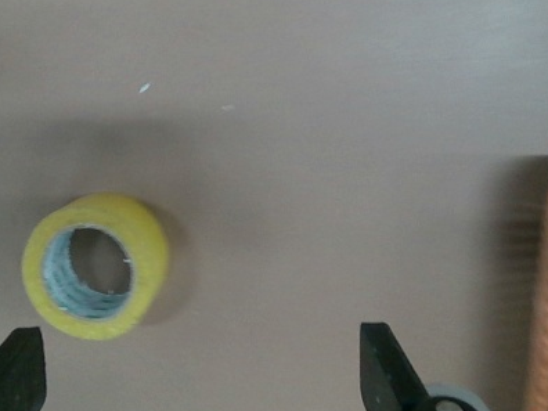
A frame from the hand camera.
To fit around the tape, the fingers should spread 0.11 m.
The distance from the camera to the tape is 0.42 m.
